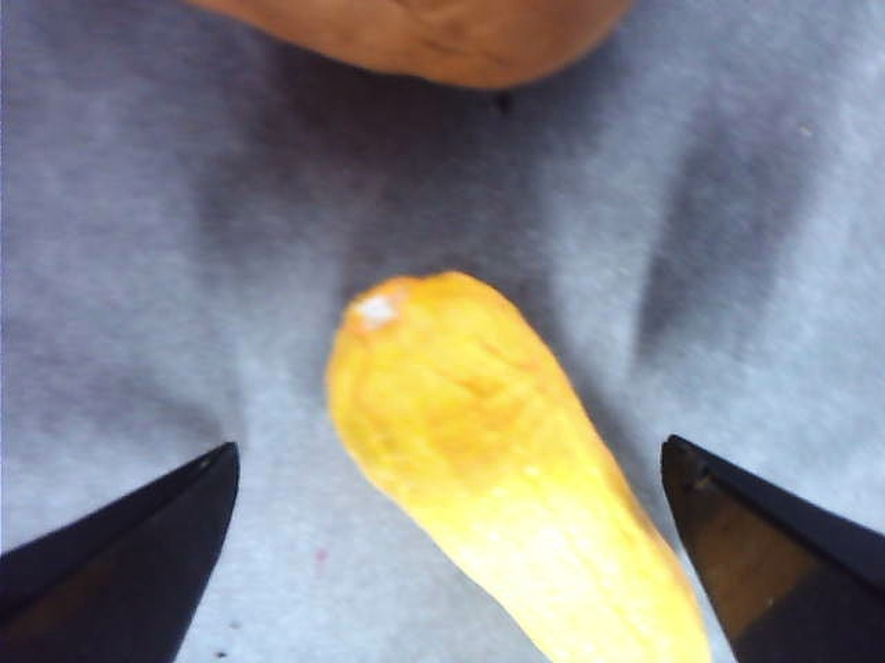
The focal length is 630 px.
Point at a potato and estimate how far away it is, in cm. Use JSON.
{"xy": [429, 35], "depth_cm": 8.3}
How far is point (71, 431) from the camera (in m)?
0.13
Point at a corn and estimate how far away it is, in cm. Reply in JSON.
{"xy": [498, 468], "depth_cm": 10.4}
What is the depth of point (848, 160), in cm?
15.7
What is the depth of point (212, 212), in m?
0.12
